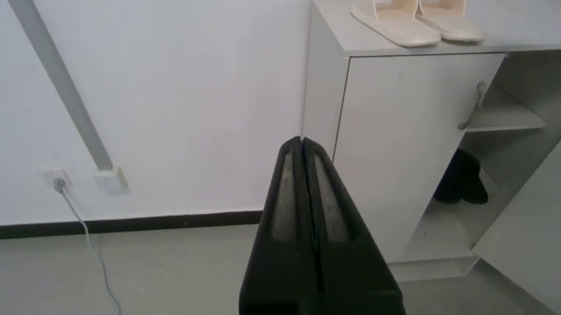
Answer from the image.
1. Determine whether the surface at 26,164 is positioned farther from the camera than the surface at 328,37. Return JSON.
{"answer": true}
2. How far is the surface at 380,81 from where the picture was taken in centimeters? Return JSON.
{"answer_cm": 41.9}
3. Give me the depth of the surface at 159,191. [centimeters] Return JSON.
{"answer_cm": 85.8}
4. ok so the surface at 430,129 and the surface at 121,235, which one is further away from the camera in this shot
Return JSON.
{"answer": "surface at 121,235"}
